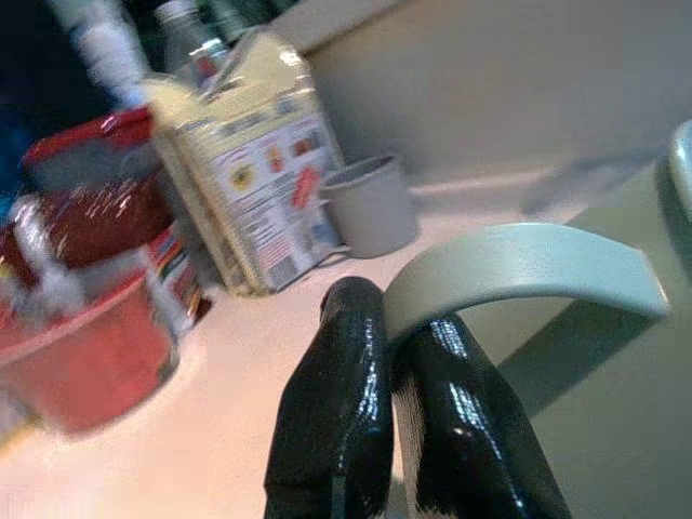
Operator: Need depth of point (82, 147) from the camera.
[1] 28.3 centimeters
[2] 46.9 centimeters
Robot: 2
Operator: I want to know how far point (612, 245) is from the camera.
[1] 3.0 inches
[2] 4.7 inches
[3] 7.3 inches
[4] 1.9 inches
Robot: 1
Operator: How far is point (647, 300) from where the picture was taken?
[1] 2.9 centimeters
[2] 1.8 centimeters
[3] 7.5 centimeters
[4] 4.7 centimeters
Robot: 3
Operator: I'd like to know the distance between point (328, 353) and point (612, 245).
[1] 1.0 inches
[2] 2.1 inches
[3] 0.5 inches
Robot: 2
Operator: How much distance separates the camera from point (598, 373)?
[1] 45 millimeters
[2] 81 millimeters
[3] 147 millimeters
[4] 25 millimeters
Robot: 2
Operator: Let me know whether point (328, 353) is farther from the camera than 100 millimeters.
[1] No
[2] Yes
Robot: 1
